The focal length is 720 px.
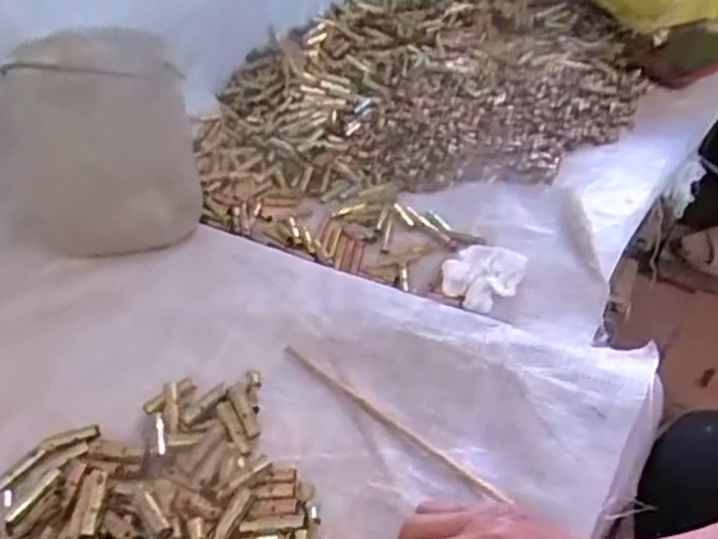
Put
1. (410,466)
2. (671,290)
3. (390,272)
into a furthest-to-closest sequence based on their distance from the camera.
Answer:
(671,290) > (390,272) > (410,466)

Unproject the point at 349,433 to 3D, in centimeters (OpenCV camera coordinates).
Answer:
(-0.7, 11.5, 50.1)

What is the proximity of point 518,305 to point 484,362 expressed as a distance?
0.339 ft

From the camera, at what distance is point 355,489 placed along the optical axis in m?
0.467

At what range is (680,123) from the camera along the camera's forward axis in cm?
102.5

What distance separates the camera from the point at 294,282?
2.027 ft

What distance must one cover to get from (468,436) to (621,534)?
0.111 m

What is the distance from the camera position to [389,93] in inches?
35.98

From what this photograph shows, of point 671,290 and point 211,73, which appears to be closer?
point 211,73

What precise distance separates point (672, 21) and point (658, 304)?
506 millimetres

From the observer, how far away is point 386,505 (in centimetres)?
45.5

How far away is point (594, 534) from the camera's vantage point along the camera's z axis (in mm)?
428

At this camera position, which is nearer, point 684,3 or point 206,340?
point 206,340

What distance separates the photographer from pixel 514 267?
63.1 cm

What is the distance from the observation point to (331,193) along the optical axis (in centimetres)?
76.3

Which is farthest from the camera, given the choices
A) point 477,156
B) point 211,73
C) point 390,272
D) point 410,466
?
point 211,73

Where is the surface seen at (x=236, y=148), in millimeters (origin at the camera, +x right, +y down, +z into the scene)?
(-140, -138, 819)

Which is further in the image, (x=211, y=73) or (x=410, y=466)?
(x=211, y=73)

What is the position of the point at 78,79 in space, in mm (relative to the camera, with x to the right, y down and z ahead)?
(-253, -171, 645)

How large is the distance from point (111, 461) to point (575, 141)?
25.51 inches

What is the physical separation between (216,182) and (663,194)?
0.482 m

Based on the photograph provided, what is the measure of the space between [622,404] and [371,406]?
17.3 cm

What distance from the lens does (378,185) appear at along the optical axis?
761mm
